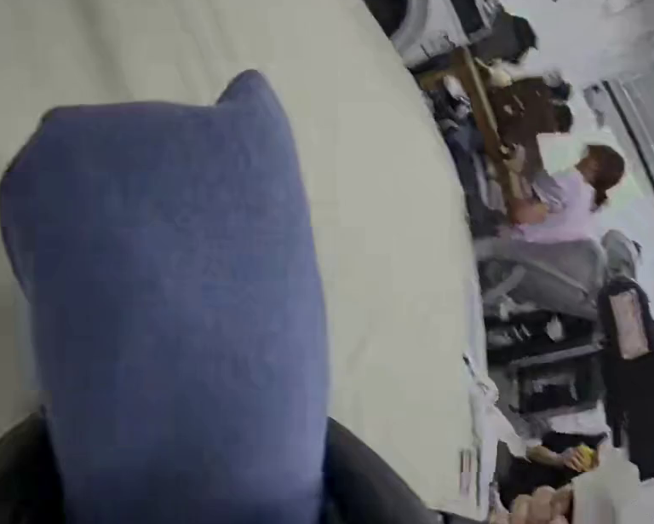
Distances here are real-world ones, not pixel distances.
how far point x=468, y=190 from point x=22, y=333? The segment joining point x=468, y=190 and point x=22, y=333 has a length of 188.7 centimeters.
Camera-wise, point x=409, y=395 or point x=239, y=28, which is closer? In the depth comparison of point x=409, y=395 and point x=239, y=28, the closer one is point x=239, y=28.
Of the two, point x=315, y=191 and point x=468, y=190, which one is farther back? Between point x=315, y=191 and point x=468, y=190, the one lying at greater depth is point x=468, y=190.
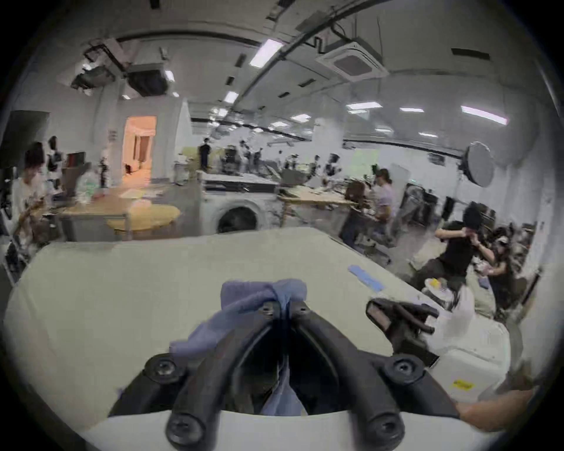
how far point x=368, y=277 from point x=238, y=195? The segment joining point x=368, y=277 and point x=238, y=195 has a length of 100.2 centimeters.
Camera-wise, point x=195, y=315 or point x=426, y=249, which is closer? In the depth comparison of point x=195, y=315 and point x=426, y=249, the closer one is point x=195, y=315.
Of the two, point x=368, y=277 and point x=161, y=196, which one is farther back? Between point x=368, y=277 and point x=161, y=196, the one lying at greater depth is point x=161, y=196.
